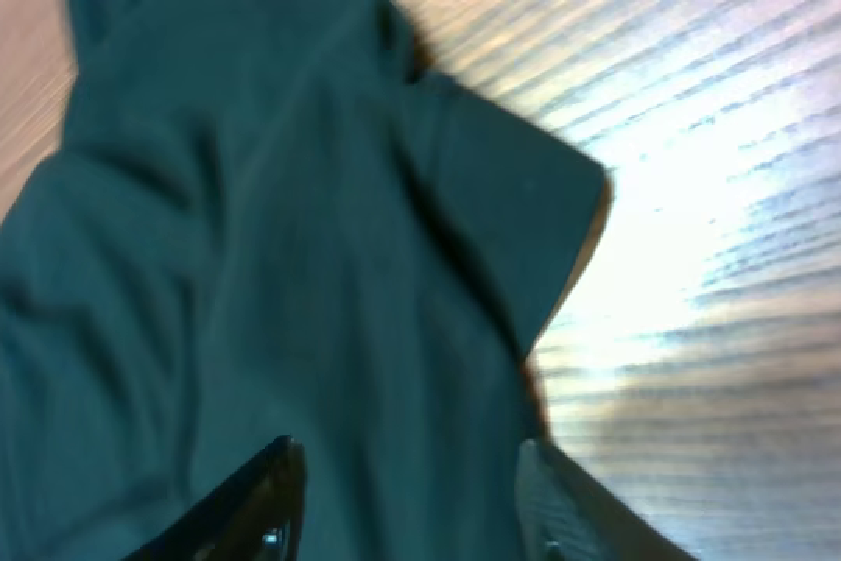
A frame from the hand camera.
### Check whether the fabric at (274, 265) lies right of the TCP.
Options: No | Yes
No

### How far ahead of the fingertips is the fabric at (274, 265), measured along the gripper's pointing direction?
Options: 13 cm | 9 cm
13 cm

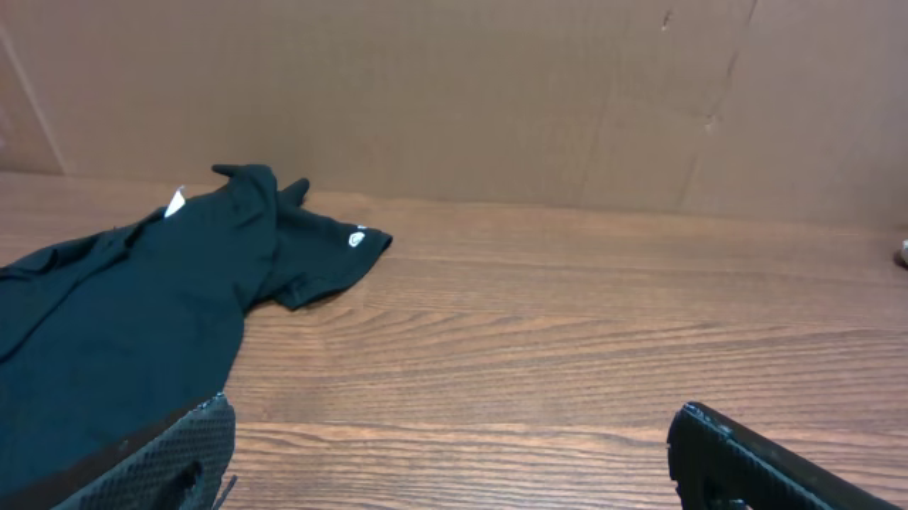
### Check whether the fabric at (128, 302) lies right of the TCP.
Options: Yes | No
No

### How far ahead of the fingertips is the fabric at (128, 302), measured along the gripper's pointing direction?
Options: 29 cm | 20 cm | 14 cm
20 cm

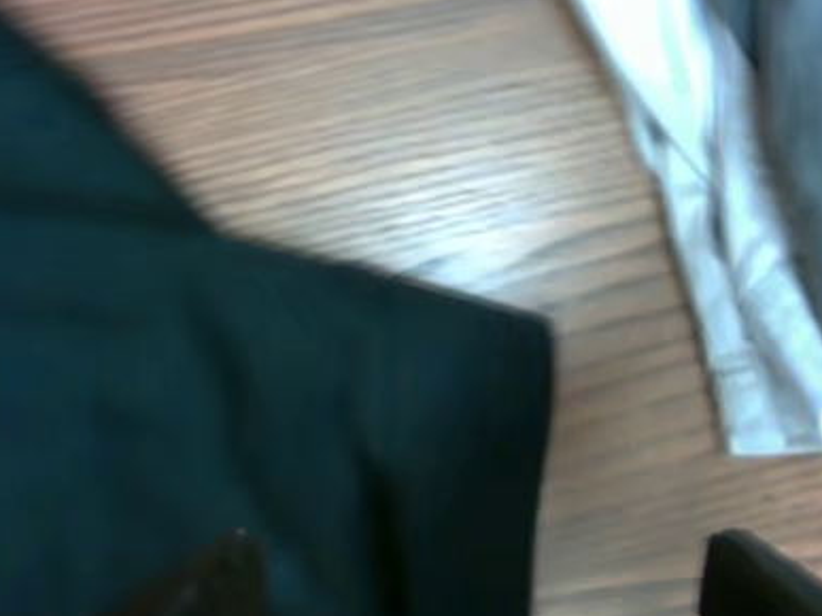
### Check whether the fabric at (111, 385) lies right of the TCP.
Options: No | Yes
No

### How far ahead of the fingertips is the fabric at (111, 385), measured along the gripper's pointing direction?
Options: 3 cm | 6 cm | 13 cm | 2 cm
13 cm

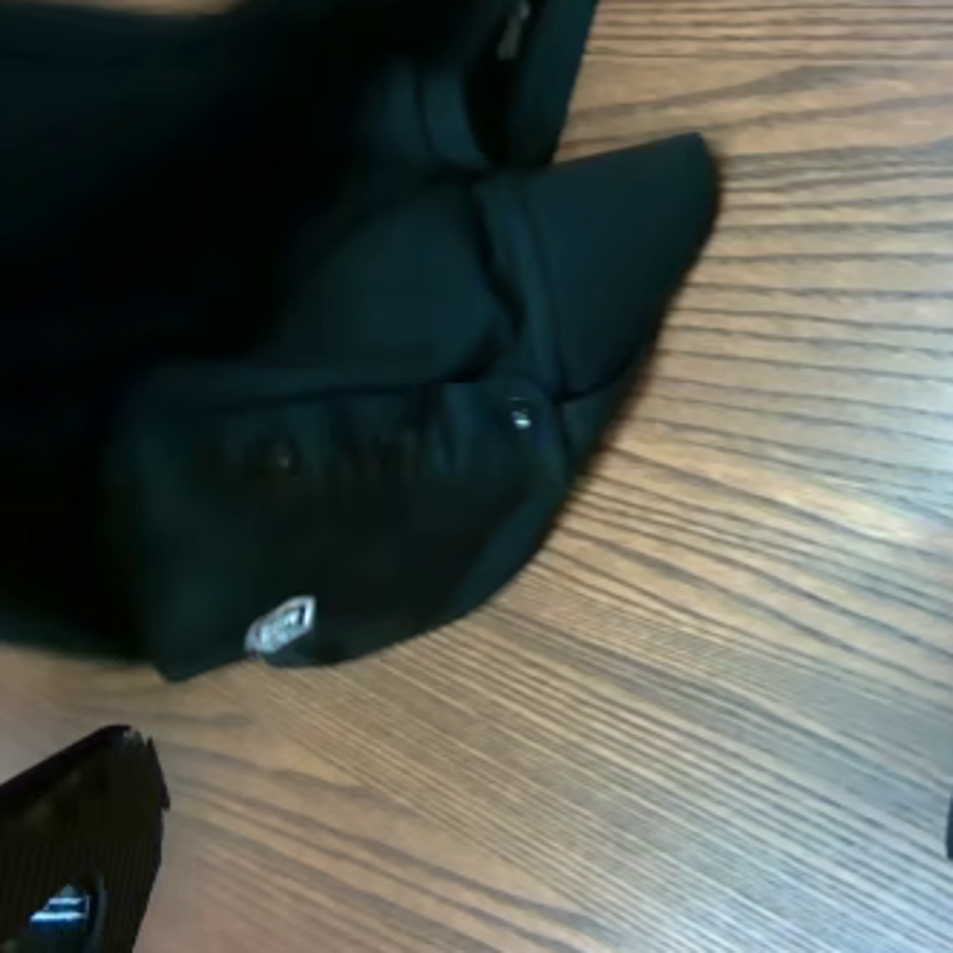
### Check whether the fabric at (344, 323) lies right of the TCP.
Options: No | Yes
No

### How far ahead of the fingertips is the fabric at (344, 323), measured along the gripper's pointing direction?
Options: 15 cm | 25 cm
25 cm

